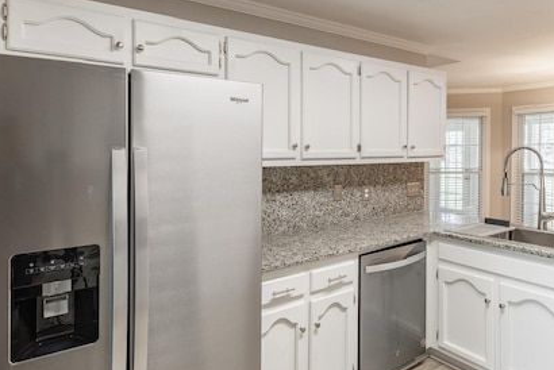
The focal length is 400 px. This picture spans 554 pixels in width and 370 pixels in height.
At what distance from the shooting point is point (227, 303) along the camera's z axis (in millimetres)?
1590

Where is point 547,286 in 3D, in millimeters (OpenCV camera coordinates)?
(1432, 539, 1999)

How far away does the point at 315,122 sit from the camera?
246 cm

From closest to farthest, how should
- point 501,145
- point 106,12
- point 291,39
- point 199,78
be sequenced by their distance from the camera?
point 199,78 → point 106,12 → point 291,39 → point 501,145

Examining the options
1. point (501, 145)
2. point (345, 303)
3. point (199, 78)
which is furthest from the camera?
point (501, 145)

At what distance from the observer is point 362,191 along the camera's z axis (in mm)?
3144

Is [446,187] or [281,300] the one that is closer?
[281,300]

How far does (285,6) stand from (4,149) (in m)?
1.82

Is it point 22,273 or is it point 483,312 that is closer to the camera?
point 22,273

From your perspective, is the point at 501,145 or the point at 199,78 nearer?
the point at 199,78

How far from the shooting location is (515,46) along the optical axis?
330 centimetres

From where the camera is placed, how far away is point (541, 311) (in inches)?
80.6

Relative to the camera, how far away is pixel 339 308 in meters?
2.23

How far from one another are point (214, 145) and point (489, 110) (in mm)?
5338

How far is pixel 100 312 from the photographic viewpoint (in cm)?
136

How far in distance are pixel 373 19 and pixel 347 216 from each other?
4.69ft

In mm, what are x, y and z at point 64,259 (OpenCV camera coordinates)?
(-638, 226, 1311)

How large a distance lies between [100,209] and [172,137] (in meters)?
0.33

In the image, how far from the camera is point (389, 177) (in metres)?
3.32

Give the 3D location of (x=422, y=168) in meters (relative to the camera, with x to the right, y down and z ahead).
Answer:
(1.34, -0.16, 3.58)

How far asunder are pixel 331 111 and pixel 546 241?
160 centimetres

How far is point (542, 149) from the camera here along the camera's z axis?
16.8ft

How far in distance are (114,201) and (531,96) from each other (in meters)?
5.67
